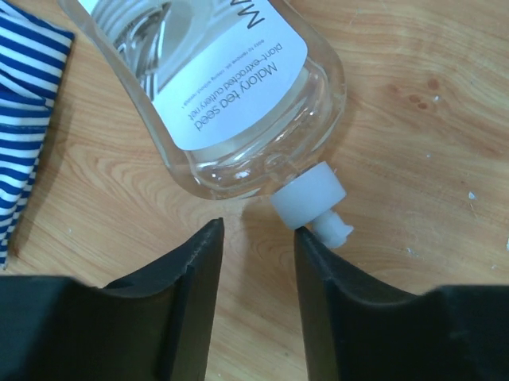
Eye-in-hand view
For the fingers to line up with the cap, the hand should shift 2 centimeters to the right.
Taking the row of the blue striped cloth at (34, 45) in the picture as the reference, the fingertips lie below it.
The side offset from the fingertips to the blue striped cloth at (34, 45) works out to 13 centimeters to the left.
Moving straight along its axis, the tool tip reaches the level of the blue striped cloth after 10 centimeters.
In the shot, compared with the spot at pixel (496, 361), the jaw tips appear higher.
